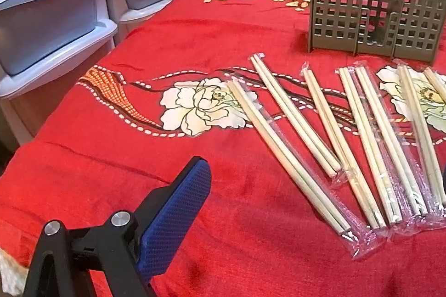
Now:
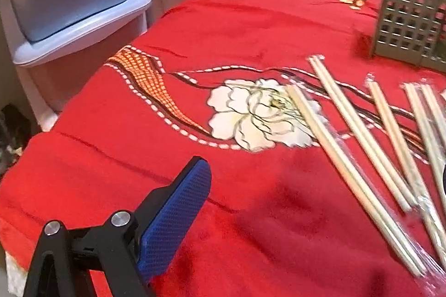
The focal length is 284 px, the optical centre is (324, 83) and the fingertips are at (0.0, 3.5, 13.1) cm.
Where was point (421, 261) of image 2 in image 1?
[346, 220]
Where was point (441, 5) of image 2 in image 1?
out of view
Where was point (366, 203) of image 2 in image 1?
[292, 171]
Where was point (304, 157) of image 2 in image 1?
[237, 136]
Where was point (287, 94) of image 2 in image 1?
[227, 89]
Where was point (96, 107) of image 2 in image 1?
[69, 118]
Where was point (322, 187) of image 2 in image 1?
[251, 160]
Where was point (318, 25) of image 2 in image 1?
[262, 28]
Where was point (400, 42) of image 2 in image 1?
[335, 32]
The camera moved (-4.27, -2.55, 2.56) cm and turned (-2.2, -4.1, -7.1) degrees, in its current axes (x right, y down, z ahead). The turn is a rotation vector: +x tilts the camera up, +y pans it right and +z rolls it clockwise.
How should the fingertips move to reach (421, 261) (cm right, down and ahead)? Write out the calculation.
In image 1: (346, 220)
Lens distortion: too large to triangulate
Estimated depth ≈ 13.6 cm
Right of the camera ≈ 5.7 cm
Down from the camera ≈ 10.5 cm
From the fingertips = (right, down, depth) - fingertips = (5.7, 10.5, 13.6) - (0.0, 3.5, 13.1) = (5.7, 7.0, 0.5) cm
Would closing now pinch that exact spot? no
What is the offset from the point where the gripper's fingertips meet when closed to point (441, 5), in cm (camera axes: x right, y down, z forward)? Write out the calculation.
In image 1: out of view, so can't triangulate
Estimated depth ≈ 29.2 cm
Right of the camera ≈ 13.2 cm
Down from the camera ≈ -8.8 cm
From the fingertips = (right, down, depth) - fingertips = (13.2, -8.8, 29.2) - (0.0, 3.5, 13.1) = (13.2, -12.3, 16.1) cm
Would closing now pinch that exact spot? no
